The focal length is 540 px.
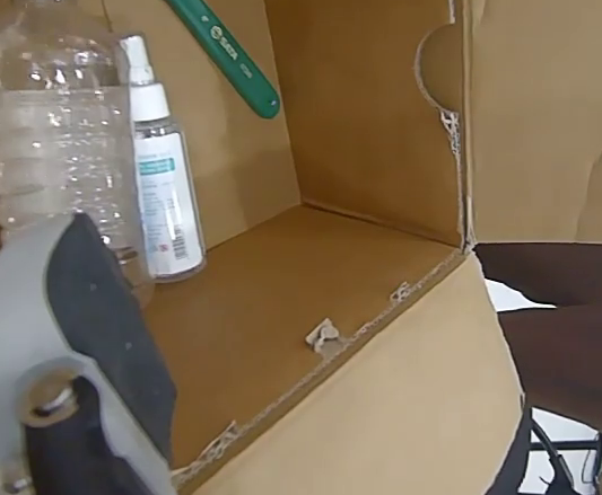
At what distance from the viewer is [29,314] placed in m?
0.089

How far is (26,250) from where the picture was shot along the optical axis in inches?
3.90

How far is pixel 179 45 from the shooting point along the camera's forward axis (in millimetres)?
259

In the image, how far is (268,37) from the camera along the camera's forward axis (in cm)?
28.7

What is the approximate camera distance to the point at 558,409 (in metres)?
0.920

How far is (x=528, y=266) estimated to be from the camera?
103.2cm

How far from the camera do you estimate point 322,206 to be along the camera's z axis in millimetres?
325
